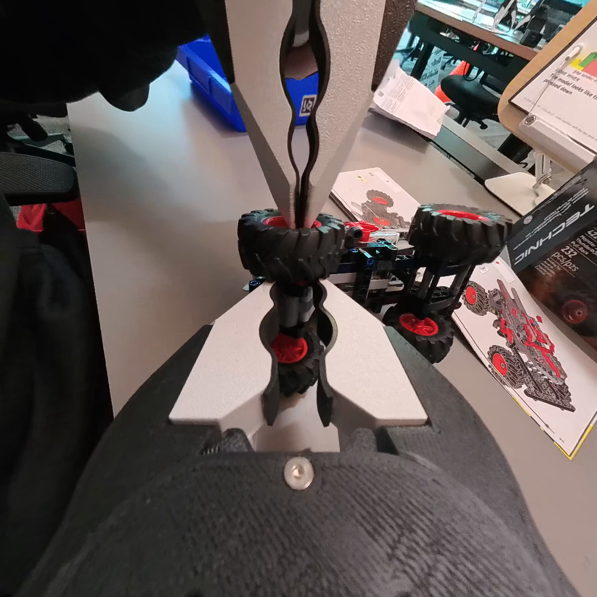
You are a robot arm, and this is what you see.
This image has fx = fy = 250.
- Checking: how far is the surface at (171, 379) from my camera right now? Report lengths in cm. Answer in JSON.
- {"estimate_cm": 7.3}
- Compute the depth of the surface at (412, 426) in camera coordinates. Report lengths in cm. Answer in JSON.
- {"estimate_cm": 6.2}
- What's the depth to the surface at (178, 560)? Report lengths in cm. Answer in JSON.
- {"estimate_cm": 3.9}
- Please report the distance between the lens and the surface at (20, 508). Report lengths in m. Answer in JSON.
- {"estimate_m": 0.139}
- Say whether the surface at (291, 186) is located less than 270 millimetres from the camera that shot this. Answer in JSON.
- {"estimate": true}
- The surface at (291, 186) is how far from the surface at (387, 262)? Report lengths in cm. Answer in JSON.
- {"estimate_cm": 9.7}
